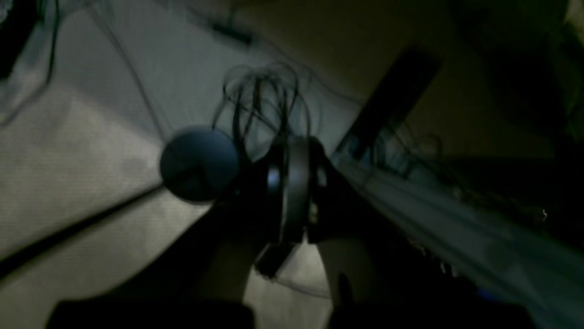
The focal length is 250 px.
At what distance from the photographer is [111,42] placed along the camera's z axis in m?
0.294

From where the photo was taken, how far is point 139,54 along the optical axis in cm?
29.9

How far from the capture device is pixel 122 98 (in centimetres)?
30.4

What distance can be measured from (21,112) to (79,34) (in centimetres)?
12.0

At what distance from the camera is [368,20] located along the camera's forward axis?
1.066ft

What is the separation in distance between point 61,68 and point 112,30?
0.246 ft

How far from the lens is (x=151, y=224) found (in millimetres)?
314

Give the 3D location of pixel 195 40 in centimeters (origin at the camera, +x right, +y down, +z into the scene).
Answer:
(-12.5, -15.6, 30.3)

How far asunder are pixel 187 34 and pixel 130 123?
0.132 meters

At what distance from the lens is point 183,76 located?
0.309 metres

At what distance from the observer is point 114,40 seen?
294 millimetres

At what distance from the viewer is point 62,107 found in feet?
0.974

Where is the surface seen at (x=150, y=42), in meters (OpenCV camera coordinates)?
(-0.177, -0.151, 0.298)

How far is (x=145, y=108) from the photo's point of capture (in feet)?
1.013

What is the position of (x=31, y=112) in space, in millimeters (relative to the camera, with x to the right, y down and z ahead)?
(-322, -67, 294)

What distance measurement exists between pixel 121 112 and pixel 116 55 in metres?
0.067

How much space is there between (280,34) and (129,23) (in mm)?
182

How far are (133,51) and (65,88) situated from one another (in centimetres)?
9.3
